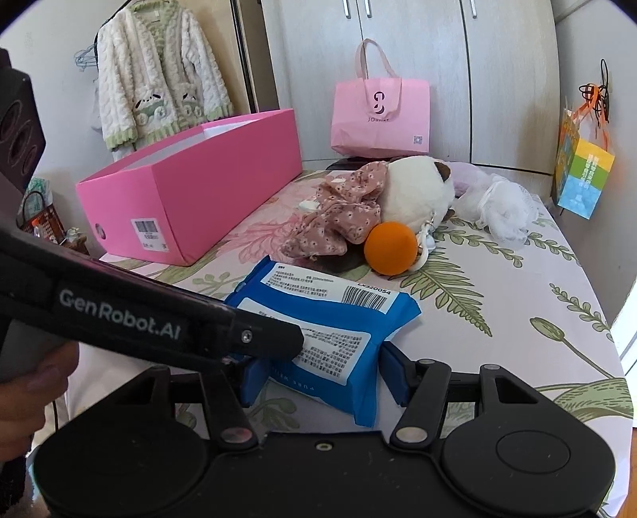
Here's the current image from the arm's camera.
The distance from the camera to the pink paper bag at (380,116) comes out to 32 inches.
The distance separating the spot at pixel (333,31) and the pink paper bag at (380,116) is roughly 15 inches.
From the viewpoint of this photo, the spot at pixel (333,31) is 29 inches away.
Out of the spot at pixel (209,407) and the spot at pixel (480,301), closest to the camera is the spot at pixel (209,407).
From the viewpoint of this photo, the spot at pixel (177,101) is 35 inches away.
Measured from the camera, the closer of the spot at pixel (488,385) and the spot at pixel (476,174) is the spot at pixel (488,385).
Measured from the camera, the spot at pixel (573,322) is 6 inches away.
